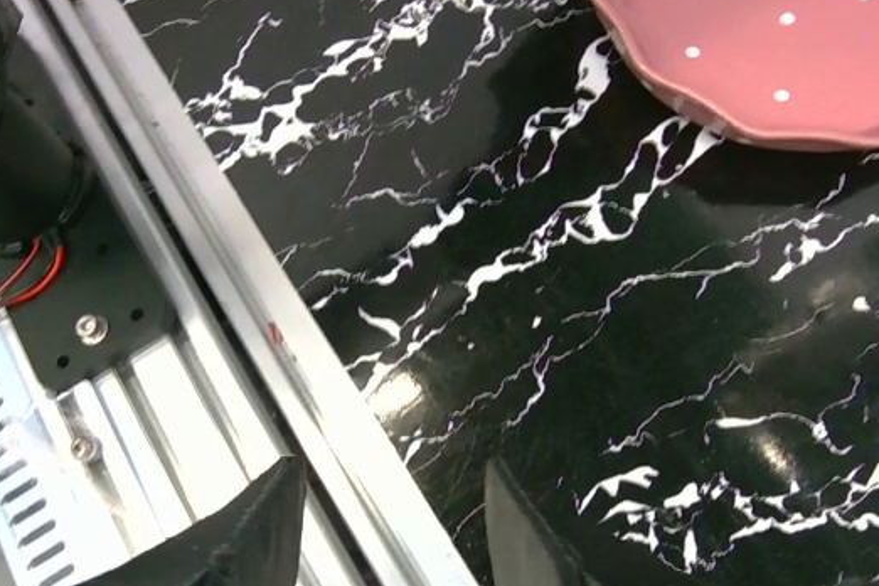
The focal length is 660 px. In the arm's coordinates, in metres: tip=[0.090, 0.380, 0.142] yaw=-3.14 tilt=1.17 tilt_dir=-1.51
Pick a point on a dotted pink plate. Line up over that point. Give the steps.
Dotted pink plate: pixel (785, 63)
Where the gripper would land: (443, 526)
Error right in the image ~ 0.159 m
Error up in the image ~ 0.199 m
Image right, in the arm's axes = (cos(yaw), sin(yaw)) = (cos(-3.14), sin(-3.14)) = (-1.000, -0.002)
Image up, in the arm's axes = (-sin(yaw), cos(yaw)) = (0.002, -1.000)
Move = error right * image right + error up * image up = 0.159 * (-1.000, -0.002) + 0.199 * (0.002, -1.000) = (-0.159, -0.199) m
New position = tip + move = (0.090, 0.380) + (-0.159, -0.199) = (-0.069, 0.181) m
Distance to move = sqrt((-0.159)**2 + (-0.199)**2) = 0.255 m
Lined up to begin with (within 0.02 m)? 0.255 >= 0.02, so no
